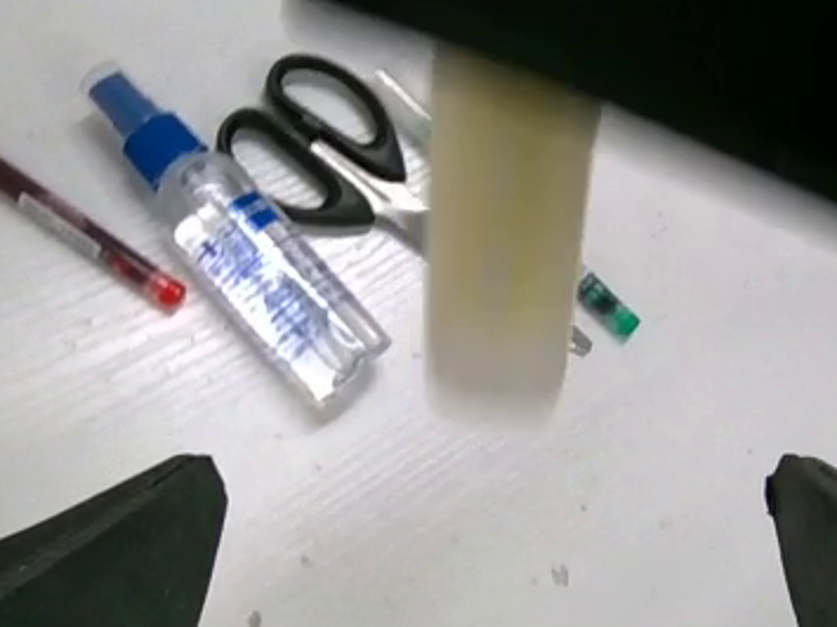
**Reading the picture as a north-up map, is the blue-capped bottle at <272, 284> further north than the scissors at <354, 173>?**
no

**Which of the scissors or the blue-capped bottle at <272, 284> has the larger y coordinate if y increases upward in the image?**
the scissors

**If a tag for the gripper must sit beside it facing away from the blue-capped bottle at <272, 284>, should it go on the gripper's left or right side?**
right

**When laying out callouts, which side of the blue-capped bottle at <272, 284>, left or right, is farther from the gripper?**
left

